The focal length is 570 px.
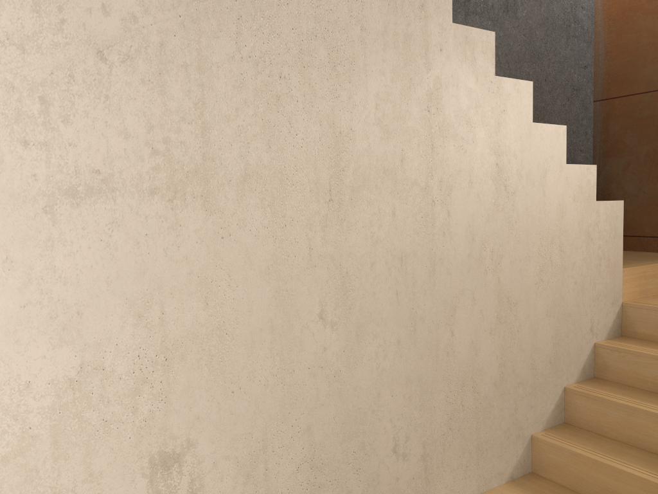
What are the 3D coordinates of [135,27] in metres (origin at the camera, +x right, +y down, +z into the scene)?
(-0.54, -0.61, 1.60)

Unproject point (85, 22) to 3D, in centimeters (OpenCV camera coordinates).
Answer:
(-65, -60, 152)

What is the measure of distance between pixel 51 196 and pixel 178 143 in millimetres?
381

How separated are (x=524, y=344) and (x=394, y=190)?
1.03 metres

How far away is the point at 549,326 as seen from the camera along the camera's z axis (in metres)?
2.70

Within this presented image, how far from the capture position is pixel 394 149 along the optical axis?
6.98 feet

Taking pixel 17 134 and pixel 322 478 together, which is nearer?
pixel 17 134

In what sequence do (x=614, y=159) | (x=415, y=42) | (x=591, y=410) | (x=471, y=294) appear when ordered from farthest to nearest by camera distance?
(x=614, y=159), (x=591, y=410), (x=471, y=294), (x=415, y=42)

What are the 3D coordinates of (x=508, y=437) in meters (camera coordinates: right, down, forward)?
(0.81, 0.86, 2.58)

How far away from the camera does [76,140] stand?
153 cm

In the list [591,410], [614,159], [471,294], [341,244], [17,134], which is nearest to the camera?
[17,134]

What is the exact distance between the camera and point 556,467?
2564 millimetres

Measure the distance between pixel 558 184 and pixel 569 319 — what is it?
66cm

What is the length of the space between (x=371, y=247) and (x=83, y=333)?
1010mm

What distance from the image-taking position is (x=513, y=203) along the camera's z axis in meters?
2.51

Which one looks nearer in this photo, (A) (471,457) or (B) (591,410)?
(A) (471,457)

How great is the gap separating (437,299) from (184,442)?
1106 millimetres

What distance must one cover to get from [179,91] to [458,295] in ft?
4.45

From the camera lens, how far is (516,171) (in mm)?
2516

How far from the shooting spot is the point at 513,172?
2501mm

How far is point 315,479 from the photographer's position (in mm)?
2007

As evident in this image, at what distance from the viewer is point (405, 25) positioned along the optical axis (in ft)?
6.98

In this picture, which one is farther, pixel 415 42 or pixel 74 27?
pixel 415 42
